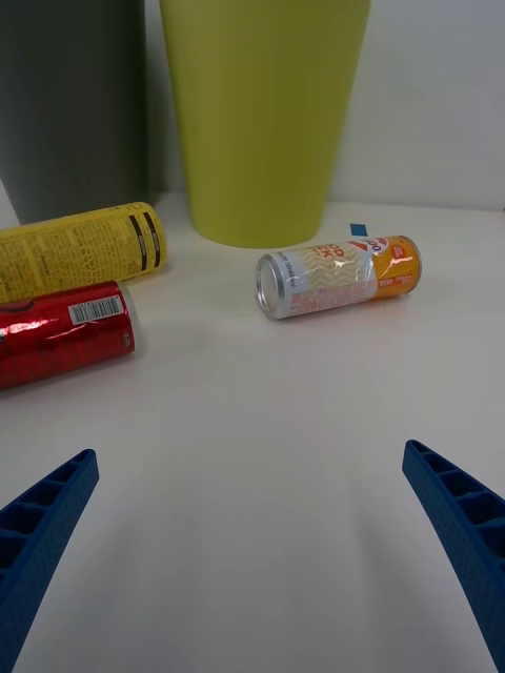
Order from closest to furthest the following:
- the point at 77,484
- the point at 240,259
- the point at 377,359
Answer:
the point at 77,484
the point at 377,359
the point at 240,259

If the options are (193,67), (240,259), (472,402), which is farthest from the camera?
(240,259)

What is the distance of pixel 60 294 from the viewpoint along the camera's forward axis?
264 mm

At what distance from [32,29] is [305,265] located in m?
0.281

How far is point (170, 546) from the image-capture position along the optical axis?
19.1 centimetres

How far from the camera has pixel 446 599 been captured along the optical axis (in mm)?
176

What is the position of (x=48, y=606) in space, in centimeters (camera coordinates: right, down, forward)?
(-8.4, 11.1, 16.9)

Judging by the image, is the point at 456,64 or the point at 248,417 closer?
the point at 248,417

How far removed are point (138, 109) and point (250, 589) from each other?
17.32 inches

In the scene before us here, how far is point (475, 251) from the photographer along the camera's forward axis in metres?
0.464

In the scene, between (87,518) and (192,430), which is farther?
(192,430)

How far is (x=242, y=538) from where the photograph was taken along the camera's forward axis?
0.194 meters

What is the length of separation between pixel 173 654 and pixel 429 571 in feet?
0.379

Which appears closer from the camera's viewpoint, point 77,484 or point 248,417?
point 77,484

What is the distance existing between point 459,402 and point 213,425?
16.3 centimetres

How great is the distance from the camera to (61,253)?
326 millimetres

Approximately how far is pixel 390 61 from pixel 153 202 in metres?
0.337

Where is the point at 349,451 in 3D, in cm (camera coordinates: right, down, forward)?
(5.7, 6.6, 23.7)

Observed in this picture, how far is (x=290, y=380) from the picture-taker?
284mm

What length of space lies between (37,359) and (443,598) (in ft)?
0.808

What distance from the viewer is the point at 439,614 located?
0.561 ft

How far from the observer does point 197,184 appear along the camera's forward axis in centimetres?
43.3

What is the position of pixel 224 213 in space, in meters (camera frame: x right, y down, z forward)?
(-0.028, -0.129, 0.432)
